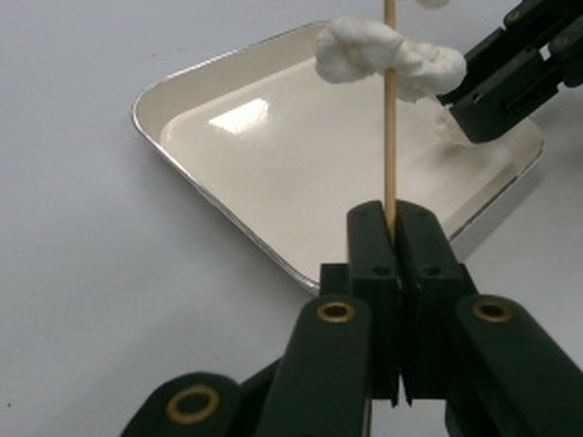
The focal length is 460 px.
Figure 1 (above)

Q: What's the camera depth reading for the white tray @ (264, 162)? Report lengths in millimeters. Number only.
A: 209
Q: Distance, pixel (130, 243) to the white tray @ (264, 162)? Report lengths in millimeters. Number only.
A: 67
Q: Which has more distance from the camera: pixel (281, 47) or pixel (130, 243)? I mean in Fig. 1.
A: pixel (281, 47)
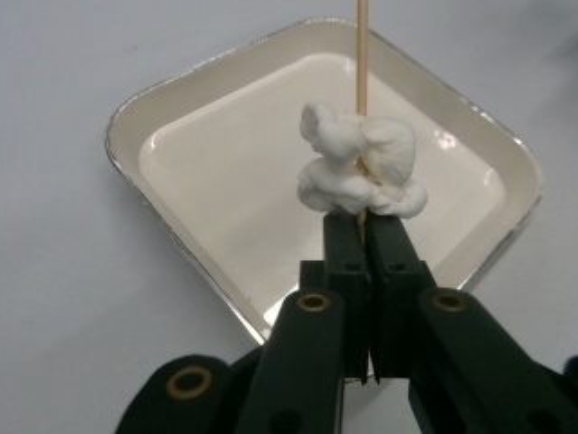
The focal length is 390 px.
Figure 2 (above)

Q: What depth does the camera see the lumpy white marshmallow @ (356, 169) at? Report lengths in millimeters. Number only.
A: 104
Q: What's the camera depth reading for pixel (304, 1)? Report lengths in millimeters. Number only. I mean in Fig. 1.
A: 328
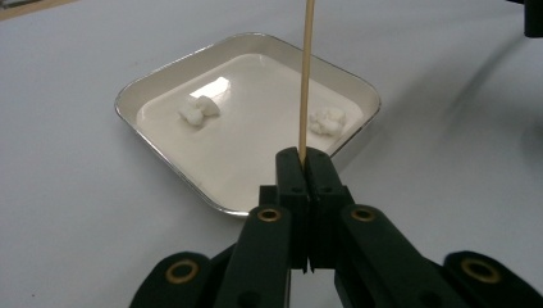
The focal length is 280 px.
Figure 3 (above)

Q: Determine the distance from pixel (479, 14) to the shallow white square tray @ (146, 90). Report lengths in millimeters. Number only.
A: 399
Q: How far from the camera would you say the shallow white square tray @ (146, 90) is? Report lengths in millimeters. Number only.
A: 213
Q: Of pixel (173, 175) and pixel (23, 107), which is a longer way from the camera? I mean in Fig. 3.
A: pixel (23, 107)
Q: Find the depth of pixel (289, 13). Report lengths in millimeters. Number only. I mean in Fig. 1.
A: 314
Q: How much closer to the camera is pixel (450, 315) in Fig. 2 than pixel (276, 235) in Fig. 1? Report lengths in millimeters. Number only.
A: 116
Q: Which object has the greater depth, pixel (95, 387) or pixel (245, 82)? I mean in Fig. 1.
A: pixel (245, 82)
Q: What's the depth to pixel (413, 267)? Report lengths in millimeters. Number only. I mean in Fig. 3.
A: 53
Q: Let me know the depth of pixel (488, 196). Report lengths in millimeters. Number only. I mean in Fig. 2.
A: 180
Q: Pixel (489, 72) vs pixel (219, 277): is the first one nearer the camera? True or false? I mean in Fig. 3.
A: false
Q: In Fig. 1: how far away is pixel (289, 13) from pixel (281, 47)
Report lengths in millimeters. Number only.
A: 76
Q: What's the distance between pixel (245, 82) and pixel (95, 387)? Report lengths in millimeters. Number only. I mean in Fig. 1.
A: 165
